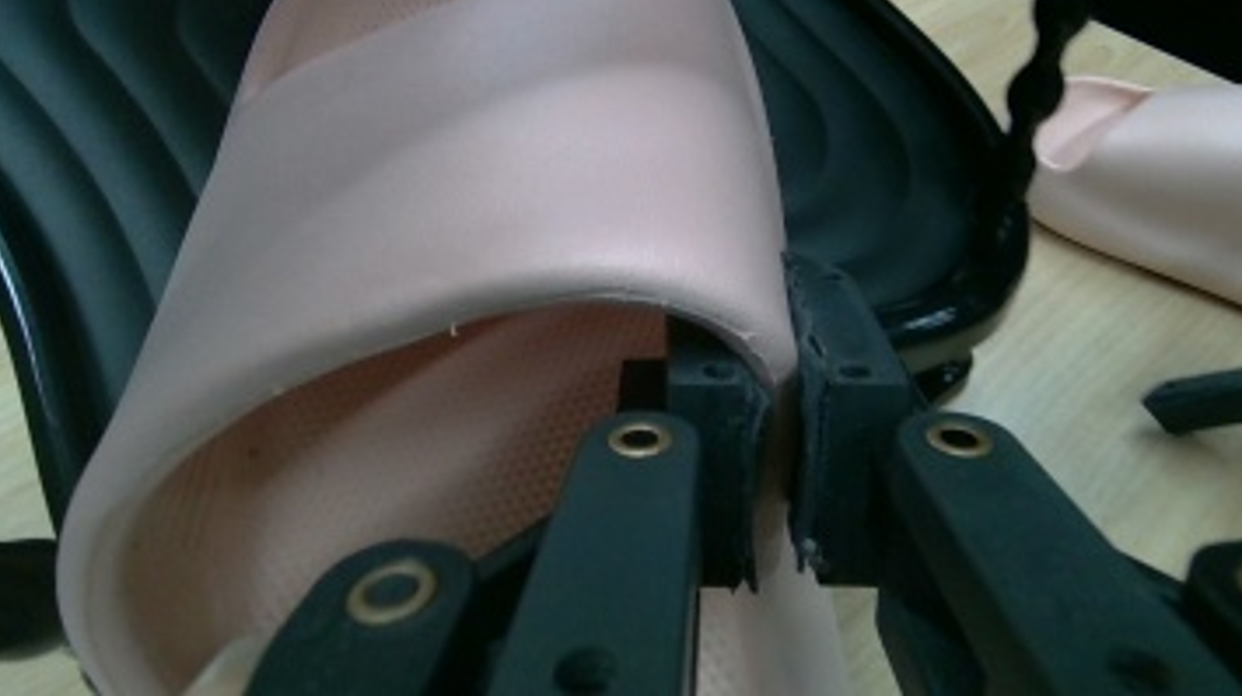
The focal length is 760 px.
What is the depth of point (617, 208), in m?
0.091
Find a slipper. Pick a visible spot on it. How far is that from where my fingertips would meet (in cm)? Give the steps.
Where the fingertips would meet: pixel (740, 327), depth ≈ 11.4 cm
Slipper: pixel (1229, 183), depth ≈ 31.4 cm
Forward = object depth - fingertip depth = 31.4 - 11.4 = 20.0 cm
Right of the fingertips ≈ 22.1 cm
Down from the fingertips ≈ -4.6 cm
Total distance = √(forward² + right² + down²) = √(20.0² + 22.1² + (-4.6)²) = 30.2 cm
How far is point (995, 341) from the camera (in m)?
0.336
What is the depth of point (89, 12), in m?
0.206
